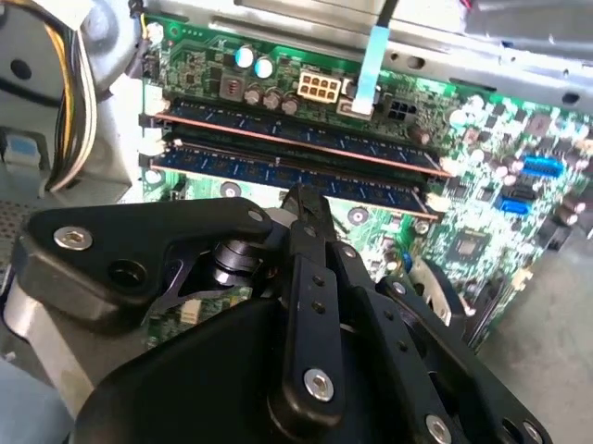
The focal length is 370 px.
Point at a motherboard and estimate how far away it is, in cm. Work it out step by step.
Location: (402, 196)
Endpoints: (163, 125), (569, 228)
Size in pixels = sqrt((569 - 163)^2 + (228 - 125)^2) = 419 px
Physical size ≈ 22.7 cm
Distance from the camera = focal length * physical size / size in pixels = 370 * 22.7 / 419 = 20.0 cm
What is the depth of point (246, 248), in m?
0.103
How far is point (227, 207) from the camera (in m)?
0.105
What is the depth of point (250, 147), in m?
0.187
